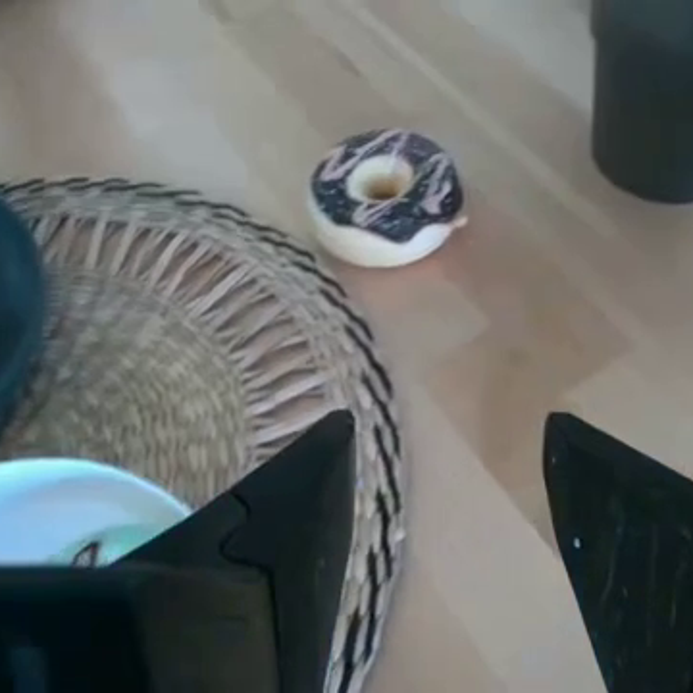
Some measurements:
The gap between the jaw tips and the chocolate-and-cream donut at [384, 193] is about 0.233 meters.
